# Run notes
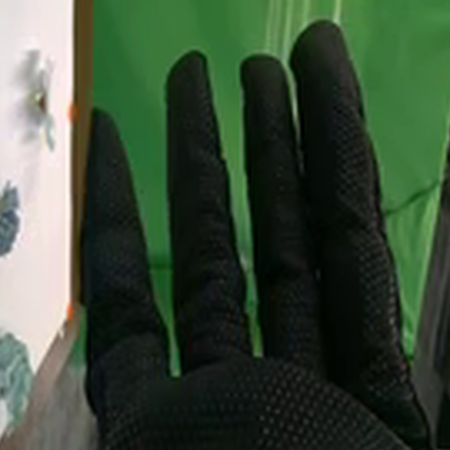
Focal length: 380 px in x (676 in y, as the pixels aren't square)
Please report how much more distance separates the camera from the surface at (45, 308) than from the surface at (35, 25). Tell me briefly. Approximately 0.068 m.
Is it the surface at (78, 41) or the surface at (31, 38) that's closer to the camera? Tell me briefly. Closer: the surface at (31, 38)
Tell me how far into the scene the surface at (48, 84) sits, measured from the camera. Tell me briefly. About 0.389 m from the camera.
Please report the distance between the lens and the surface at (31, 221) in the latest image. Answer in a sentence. The camera is 0.378 m from the surface at (31, 221) in the latest image.
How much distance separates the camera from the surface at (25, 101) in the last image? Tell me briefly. Depth: 0.346 m.
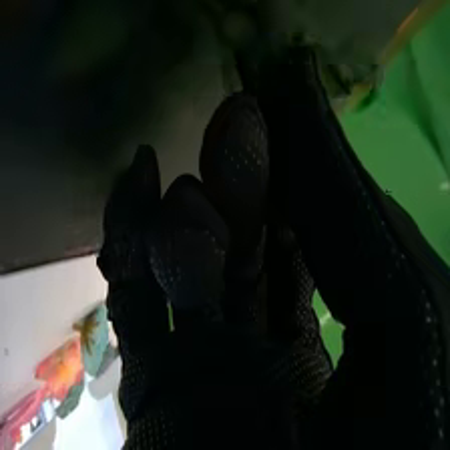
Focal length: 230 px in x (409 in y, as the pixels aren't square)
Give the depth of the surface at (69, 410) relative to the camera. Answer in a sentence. I'd estimate 0.330 m.
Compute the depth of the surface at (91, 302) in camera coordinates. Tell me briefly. Roughly 0.201 m from the viewpoint.
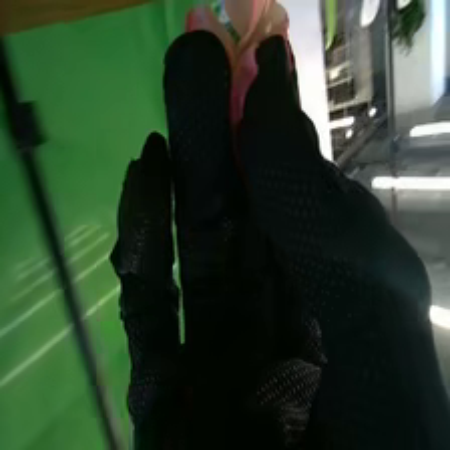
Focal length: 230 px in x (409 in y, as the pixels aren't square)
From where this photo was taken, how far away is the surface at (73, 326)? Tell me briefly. About 0.316 m from the camera.
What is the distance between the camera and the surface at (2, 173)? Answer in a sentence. That's 0.269 m.
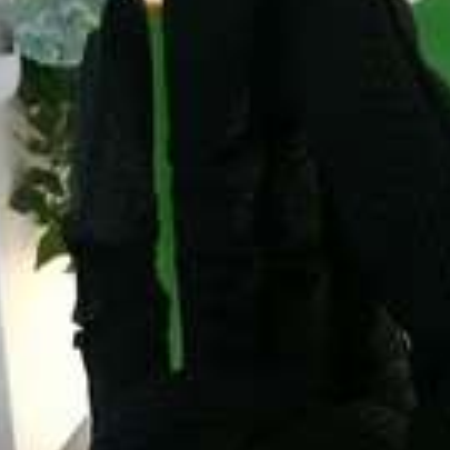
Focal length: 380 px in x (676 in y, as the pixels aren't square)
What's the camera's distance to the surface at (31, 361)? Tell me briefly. About 2.942 m.
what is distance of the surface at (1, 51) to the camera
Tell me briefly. 2.454 m from the camera.
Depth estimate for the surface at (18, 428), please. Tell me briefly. Roughly 2.864 m from the viewpoint.
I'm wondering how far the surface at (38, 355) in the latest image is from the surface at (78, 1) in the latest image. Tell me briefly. Close to 3.224 m.
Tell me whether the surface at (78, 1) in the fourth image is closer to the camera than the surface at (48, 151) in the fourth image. yes
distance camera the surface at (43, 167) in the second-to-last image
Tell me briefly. About 0.289 m.
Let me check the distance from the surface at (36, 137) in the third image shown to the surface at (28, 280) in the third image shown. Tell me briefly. 0.103 m
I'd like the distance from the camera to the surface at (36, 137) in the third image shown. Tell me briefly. 0.284 m.
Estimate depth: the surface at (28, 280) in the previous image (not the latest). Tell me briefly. 0.288 m or so.
